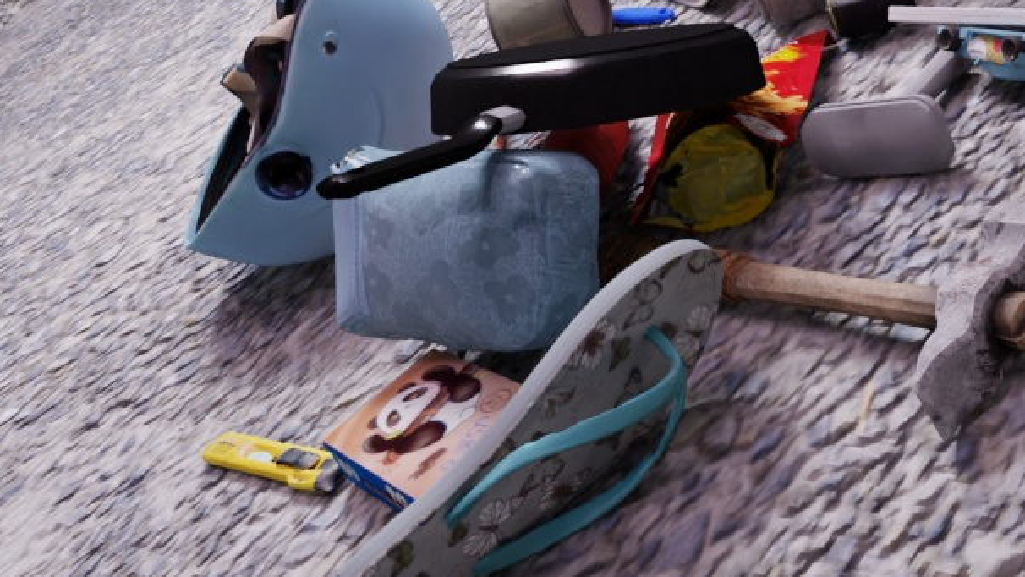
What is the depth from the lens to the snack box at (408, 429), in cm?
84.2
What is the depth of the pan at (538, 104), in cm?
87.3
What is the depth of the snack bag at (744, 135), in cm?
101.3
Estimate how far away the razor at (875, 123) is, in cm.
92.1
